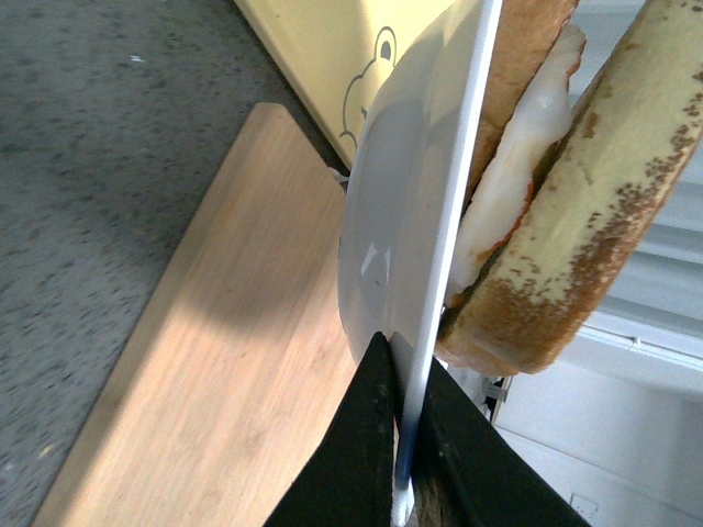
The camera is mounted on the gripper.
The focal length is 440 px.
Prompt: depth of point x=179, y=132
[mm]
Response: approximately 171 mm

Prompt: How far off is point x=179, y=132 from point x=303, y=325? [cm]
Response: approximately 12.9 cm

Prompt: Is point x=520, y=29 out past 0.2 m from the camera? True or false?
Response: false

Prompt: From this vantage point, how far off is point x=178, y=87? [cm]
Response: approximately 16.6 cm

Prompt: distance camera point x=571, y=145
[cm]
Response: approximately 9.7 cm

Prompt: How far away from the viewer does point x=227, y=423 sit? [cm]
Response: approximately 21.5 cm

